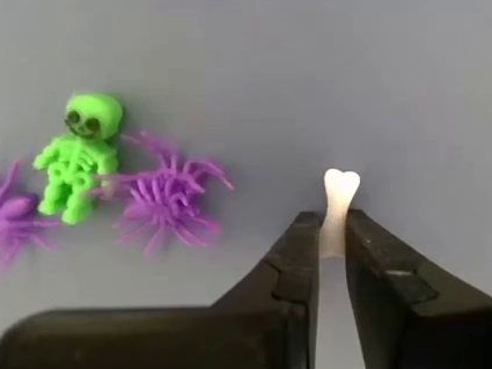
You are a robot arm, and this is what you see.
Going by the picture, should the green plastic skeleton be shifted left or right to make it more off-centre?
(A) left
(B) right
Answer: (A) left
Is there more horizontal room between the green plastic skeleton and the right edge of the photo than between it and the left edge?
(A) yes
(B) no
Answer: (A) yes
